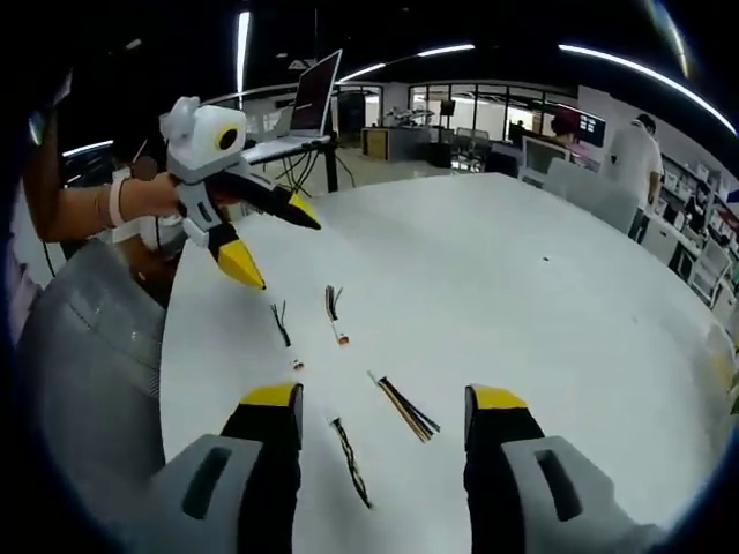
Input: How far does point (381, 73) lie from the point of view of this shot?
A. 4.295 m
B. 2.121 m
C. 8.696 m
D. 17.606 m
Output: A
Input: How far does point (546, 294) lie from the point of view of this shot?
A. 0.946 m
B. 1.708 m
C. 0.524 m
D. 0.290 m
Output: D
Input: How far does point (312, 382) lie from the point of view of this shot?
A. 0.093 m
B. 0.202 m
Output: B
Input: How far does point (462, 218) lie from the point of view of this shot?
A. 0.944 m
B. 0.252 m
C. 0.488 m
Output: C
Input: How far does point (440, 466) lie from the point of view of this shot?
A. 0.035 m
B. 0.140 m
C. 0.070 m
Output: B
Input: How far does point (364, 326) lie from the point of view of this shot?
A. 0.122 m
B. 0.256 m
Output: B
